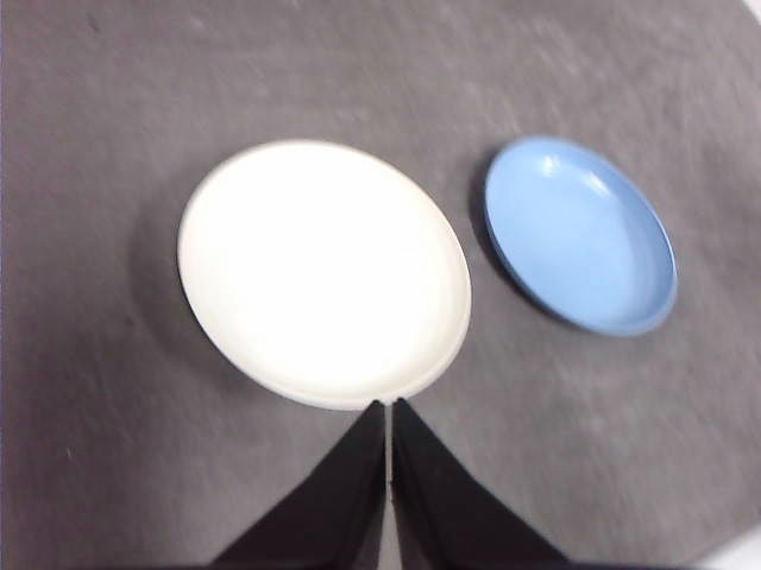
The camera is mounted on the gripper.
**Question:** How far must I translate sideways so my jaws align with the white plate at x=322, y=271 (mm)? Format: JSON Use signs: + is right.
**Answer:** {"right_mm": -49}

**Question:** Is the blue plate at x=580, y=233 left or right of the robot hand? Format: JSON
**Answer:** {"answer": "right"}

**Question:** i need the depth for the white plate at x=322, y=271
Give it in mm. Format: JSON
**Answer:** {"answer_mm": 388}

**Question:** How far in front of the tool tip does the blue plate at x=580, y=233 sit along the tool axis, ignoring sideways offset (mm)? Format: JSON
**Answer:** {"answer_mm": 387}

